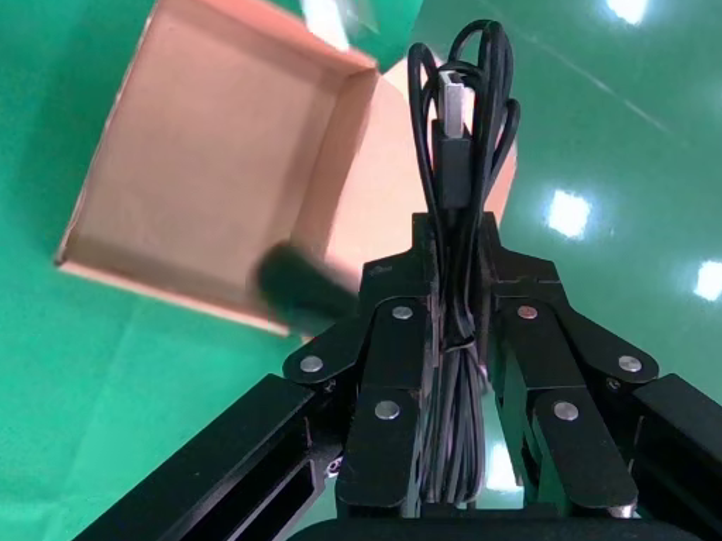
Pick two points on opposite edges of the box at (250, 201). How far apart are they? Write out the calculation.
True size ≈ 24.6 cm
Edge pixels: (207, 312), (315, 38)
Size in pixels = √((315 - 207)² + (312 - 38)²) = 295 px
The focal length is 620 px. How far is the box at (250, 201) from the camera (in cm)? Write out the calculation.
Distance = focal length · true size / size in pixels = 620 · 24.6 / 295 = 51.7 cm
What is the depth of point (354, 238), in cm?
54.1
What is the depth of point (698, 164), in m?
0.899
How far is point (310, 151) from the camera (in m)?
0.551
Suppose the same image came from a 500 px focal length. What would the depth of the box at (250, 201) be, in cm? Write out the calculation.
Distance = focal length · true size / size in pixels = 500 · 24.6 / 295 = 41.7 cm
